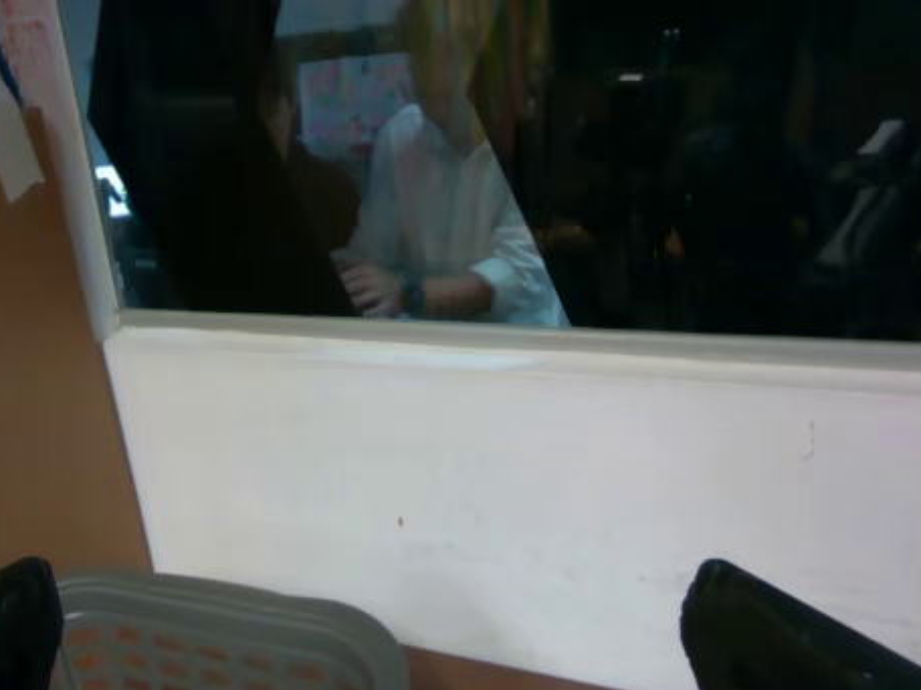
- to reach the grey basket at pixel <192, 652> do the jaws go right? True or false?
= False
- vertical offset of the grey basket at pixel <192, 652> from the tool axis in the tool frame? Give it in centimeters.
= down 30.9
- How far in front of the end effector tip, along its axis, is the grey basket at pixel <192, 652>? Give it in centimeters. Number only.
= 24.9
